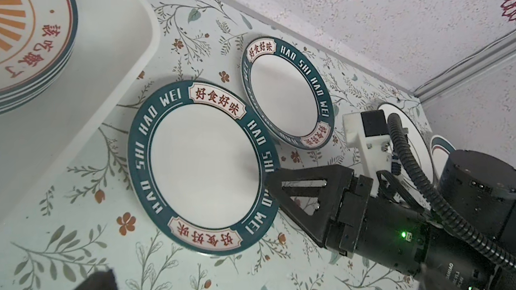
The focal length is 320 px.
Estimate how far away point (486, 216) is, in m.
0.24
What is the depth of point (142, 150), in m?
0.30
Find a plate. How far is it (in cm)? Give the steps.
Position in the image: (202, 151)
Endpoints: (203, 81), (203, 252)
Apparent span = 252 - 81 = 171 px
True span: about 17.6 cm
Depth = focal length * true span / apparent span = 320 * 17.6 / 171 = 32.9 cm
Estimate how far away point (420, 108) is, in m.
0.82
